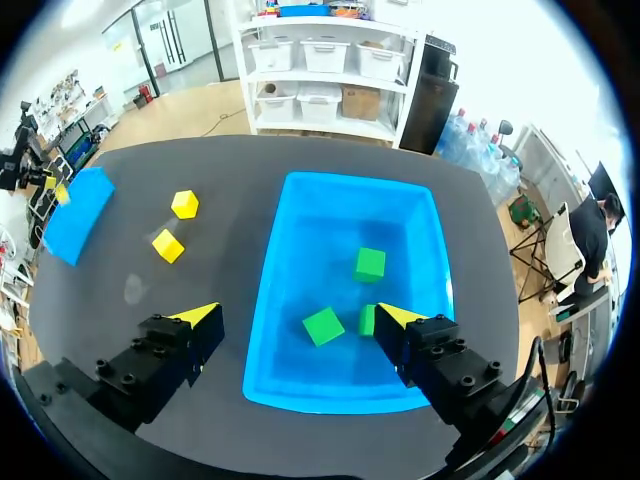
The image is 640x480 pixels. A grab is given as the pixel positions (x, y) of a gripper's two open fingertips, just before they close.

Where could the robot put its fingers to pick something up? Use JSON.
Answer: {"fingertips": [[159, 266], [184, 232]]}

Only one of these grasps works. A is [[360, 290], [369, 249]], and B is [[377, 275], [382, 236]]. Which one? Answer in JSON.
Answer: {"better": "A", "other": "finger_hits_object"}

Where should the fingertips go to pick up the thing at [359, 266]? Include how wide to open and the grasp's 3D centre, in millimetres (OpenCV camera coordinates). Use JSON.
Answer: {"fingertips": [[344, 265], [387, 273]], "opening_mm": 52, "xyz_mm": [68, 41, 233]}

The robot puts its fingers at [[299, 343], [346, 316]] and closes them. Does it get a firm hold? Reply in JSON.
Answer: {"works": true}

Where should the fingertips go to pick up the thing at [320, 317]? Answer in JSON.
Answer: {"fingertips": [[299, 340], [343, 316]]}

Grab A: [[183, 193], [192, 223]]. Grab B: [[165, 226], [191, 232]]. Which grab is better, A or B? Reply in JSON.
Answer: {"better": "A", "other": "misses"}

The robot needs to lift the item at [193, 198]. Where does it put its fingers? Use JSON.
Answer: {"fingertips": [[188, 223], [199, 193]]}

